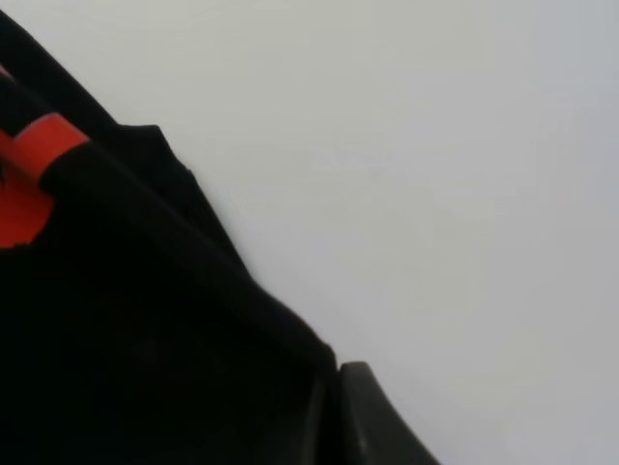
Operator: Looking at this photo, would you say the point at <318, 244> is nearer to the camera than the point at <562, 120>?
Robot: Yes.
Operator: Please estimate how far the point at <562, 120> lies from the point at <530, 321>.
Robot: 0.106 m.
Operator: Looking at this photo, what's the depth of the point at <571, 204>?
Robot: 0.309 m.
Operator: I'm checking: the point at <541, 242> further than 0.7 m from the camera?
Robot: No.
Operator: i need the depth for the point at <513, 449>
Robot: 0.282 m.
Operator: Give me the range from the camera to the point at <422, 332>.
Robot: 0.270 m.
